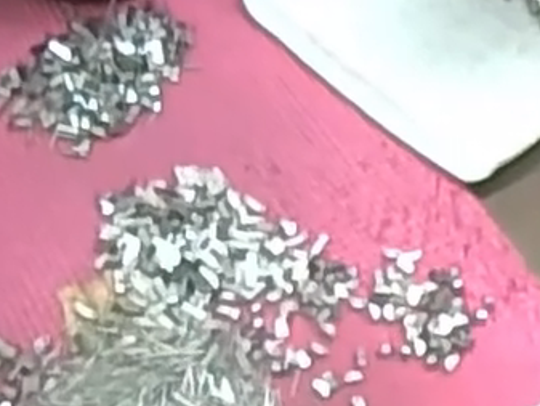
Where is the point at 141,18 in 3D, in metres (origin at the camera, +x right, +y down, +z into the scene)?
(-0.055, -0.078, 0.464)

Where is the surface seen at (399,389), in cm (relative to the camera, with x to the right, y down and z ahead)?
(4.4, 6.3, 37.5)

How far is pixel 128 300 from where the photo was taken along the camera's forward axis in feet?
1.29

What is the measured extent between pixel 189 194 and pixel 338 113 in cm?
7.3

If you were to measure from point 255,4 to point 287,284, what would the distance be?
13.7cm

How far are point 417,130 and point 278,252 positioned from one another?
0.265 feet

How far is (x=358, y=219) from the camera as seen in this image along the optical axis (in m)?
0.41

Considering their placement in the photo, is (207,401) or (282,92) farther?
(282,92)

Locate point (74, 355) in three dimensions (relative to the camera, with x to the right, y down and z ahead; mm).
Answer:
(-67, 52, 381)

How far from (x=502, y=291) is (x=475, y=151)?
60 mm

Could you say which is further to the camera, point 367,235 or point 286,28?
point 286,28

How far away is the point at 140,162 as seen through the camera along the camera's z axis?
1.407 feet

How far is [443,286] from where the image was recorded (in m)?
0.40

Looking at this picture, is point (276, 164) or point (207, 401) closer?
point (207, 401)

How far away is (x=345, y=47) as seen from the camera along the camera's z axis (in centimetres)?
46.2

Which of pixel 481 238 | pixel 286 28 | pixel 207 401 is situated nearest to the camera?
pixel 207 401

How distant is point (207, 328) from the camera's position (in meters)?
0.39

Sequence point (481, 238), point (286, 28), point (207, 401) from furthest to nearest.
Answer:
point (286, 28) → point (481, 238) → point (207, 401)

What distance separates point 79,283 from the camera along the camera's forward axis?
1.310 ft

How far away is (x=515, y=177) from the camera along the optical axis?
42.9 cm

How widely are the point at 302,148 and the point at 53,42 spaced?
0.11 m

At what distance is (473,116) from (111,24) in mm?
155

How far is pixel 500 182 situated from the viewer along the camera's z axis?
425 millimetres
